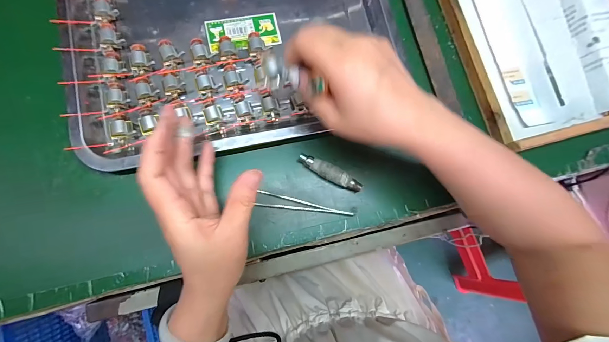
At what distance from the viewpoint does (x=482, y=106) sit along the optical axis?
1.085ft

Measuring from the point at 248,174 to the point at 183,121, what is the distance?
0.08 meters

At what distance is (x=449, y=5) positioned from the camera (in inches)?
13.71

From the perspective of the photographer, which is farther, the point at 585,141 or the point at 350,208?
the point at 585,141

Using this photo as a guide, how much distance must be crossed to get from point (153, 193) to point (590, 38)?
0.52 metres

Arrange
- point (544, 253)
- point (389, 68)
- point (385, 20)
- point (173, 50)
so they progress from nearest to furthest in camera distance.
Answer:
point (389, 68) < point (544, 253) < point (173, 50) < point (385, 20)

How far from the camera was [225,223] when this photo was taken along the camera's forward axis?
20.1 cm

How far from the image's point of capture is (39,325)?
2.492 ft

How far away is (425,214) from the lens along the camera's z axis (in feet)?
1.00

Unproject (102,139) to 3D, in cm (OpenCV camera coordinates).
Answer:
(-20.2, -3.1, 27.7)

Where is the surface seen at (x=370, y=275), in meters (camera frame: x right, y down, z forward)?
(0.099, 0.157, 0.425)

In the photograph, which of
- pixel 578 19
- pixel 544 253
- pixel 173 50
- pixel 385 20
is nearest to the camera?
pixel 544 253

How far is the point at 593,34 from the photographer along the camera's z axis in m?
0.35

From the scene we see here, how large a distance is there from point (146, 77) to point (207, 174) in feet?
0.42

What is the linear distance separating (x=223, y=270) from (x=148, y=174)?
0.08m

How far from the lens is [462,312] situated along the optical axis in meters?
1.05

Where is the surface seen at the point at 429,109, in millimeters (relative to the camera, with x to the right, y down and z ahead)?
(93, -46, 211)

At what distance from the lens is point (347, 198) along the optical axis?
0.988ft

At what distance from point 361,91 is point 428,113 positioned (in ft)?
0.19

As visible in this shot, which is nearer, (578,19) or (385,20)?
(385,20)

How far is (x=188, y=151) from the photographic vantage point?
9.24 inches

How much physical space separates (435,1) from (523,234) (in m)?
0.30
